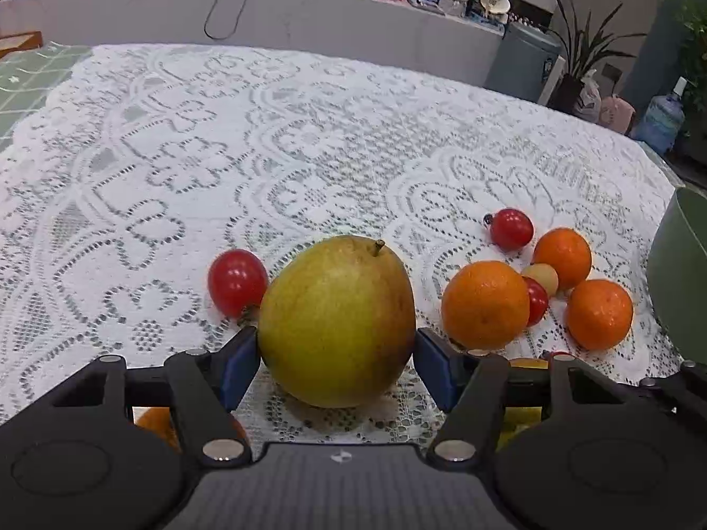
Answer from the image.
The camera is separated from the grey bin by 54 inches.
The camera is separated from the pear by 5 inches.
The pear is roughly 2 inches across.
